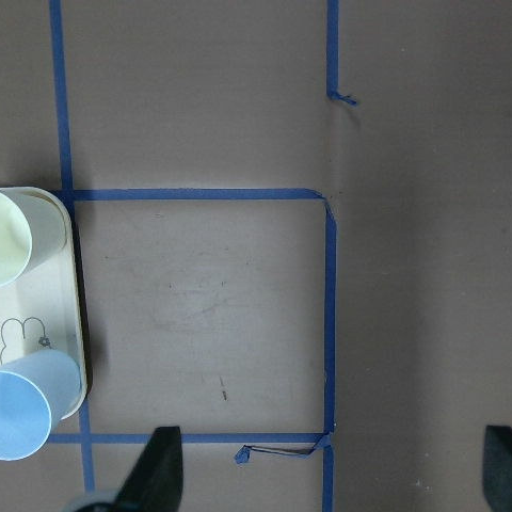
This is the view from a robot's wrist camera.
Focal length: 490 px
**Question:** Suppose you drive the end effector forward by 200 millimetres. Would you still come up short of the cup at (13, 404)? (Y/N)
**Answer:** Y

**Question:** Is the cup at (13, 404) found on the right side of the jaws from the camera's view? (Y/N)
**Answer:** N

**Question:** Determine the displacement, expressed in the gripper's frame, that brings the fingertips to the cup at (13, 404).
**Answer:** left by 275 millimetres, then down by 109 millimetres, then forward by 277 millimetres

